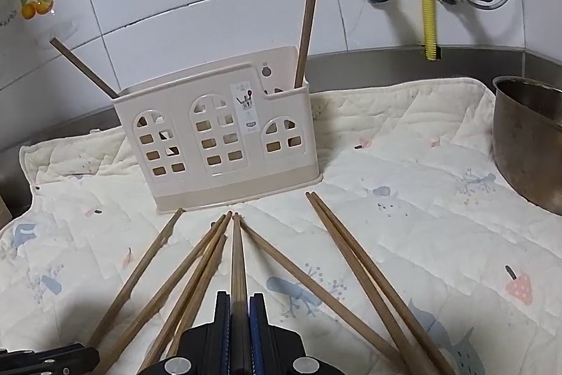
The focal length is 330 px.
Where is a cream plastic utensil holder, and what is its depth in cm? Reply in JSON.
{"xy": [223, 131], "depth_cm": 31.3}
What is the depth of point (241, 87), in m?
0.29
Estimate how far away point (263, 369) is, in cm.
8.1
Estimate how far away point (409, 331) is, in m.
0.18
